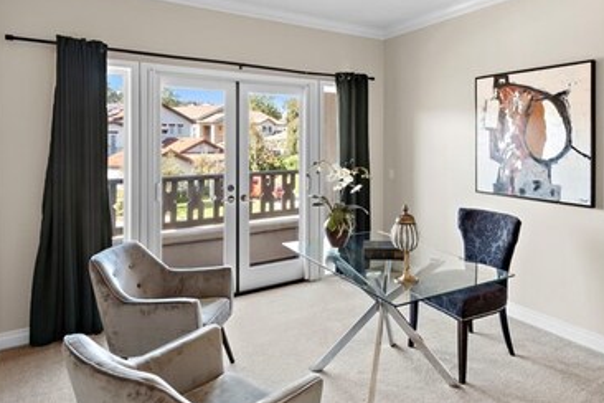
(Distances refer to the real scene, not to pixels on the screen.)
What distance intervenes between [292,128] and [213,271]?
6.28 ft

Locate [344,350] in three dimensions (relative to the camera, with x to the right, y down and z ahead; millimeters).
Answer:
(303, 976, 3135)

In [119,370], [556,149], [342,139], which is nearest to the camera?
[119,370]

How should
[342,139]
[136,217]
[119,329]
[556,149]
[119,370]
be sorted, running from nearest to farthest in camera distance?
[119,370] < [119,329] < [556,149] < [136,217] < [342,139]

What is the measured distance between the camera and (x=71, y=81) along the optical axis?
3339 mm

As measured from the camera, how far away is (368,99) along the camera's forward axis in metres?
4.66

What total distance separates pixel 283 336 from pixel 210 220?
1.33 metres

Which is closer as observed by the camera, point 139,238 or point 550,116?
point 550,116

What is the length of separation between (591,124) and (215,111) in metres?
3.00

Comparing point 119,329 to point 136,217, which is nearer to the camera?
point 119,329

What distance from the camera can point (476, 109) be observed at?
12.0ft

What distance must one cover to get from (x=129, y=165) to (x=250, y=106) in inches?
45.0

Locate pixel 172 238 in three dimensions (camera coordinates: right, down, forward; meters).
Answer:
(-1.07, 0.29, 4.12)

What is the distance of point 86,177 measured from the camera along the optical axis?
3440 millimetres

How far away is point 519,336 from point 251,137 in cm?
278

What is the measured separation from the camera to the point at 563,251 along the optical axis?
3.09m

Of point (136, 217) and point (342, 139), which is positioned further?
point (342, 139)

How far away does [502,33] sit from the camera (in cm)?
338

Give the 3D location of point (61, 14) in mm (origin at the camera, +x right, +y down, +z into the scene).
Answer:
(-1703, -1366, 3407)

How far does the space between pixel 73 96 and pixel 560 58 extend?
3449 millimetres

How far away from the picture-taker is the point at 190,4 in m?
3.82

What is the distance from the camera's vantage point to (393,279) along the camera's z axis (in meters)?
2.54

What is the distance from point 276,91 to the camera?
14.2ft
